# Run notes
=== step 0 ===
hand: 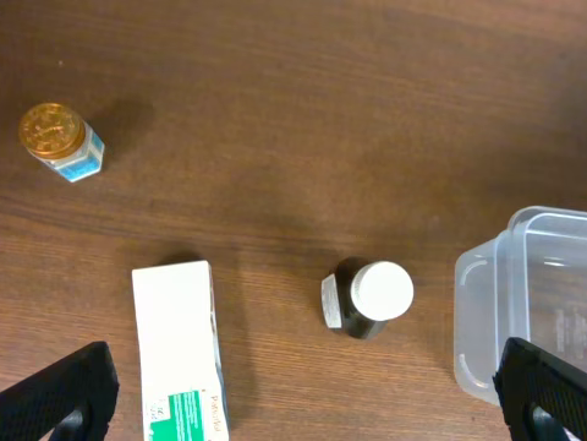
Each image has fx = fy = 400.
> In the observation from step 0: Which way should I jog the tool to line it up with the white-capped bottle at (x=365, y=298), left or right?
right
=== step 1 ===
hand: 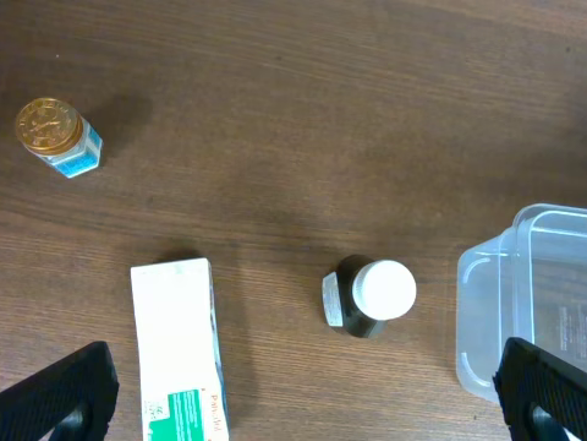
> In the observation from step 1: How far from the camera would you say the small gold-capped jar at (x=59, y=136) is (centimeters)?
roughly 26.1 centimetres
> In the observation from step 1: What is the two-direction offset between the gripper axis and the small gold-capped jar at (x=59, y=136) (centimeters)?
left: 16.7 centimetres, then up: 0.8 centimetres
